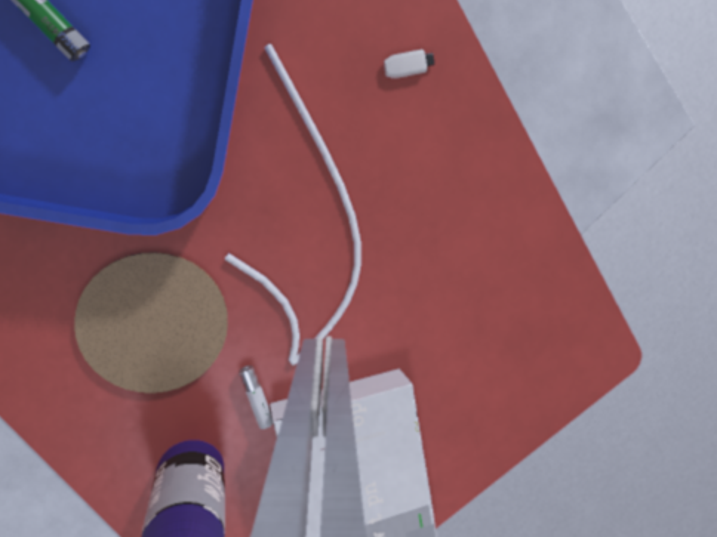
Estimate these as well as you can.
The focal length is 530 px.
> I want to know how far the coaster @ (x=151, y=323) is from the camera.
Depth: 33.7 centimetres.
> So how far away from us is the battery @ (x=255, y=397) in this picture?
Maybe 35.7 centimetres.
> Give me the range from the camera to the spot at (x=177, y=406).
About 35.6 centimetres from the camera.
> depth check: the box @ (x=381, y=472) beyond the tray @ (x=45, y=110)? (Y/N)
Y
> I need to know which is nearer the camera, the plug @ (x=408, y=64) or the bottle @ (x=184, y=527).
Pretty sure it's the bottle.
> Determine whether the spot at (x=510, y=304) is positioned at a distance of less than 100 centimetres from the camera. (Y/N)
Y
